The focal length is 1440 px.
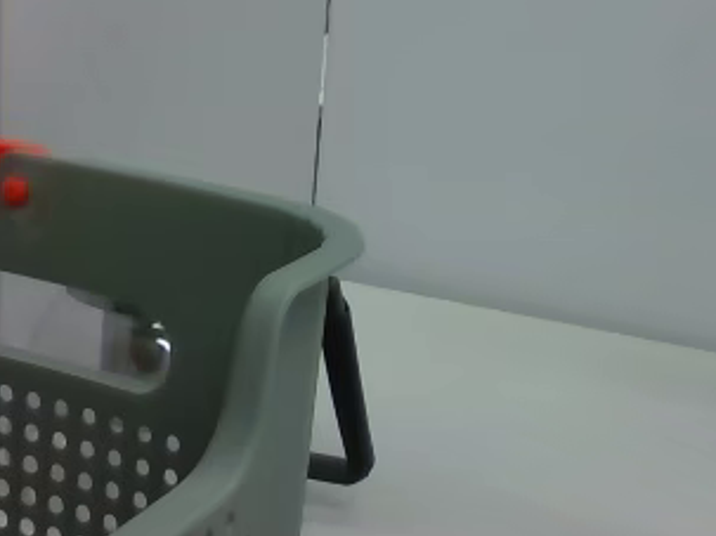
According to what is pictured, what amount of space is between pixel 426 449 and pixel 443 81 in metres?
0.31

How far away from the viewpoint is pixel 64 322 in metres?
0.68

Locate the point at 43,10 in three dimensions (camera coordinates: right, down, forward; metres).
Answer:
(-0.142, -0.117, 0.648)

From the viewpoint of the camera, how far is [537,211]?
3.105 ft

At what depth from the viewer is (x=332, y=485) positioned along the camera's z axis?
668mm

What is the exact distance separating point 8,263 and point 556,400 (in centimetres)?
43.8

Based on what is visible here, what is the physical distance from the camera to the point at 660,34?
893mm

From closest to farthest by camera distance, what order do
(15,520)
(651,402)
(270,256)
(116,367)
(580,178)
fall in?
(270,256) < (15,520) < (116,367) < (651,402) < (580,178)

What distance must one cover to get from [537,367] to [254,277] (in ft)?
1.60

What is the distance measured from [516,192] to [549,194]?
22mm

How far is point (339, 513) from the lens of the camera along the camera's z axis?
2.100ft

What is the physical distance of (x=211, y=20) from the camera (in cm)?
81.3

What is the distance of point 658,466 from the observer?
725 mm

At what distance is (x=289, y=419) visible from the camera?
0.33 metres

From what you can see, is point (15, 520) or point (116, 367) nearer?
point (15, 520)

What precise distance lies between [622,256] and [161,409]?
0.57 m

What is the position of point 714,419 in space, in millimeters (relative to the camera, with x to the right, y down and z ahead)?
(195, 83, 795)

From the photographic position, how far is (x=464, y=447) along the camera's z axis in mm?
723

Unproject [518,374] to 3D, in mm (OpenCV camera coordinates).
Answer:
(93, 62, 835)

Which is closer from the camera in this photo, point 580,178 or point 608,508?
point 608,508

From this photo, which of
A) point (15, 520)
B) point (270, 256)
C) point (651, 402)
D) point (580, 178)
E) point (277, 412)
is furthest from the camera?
point (580, 178)

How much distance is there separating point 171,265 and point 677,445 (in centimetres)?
42.8
